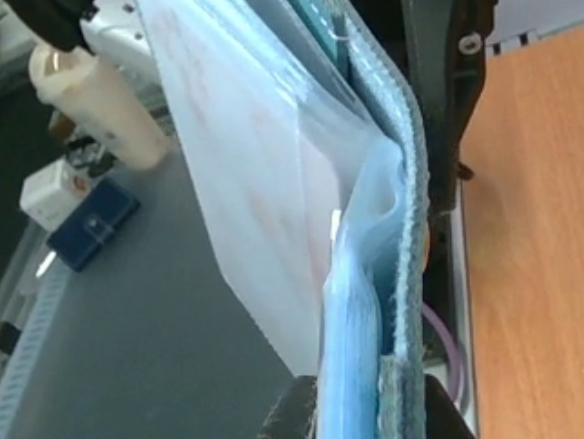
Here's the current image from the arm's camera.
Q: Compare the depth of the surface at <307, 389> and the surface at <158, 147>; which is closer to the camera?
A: the surface at <307, 389>
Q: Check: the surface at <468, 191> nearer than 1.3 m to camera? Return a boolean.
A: true
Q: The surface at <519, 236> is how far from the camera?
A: ~0.548 m
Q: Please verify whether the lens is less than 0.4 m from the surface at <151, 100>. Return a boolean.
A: false
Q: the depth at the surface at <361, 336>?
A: ~0.076 m
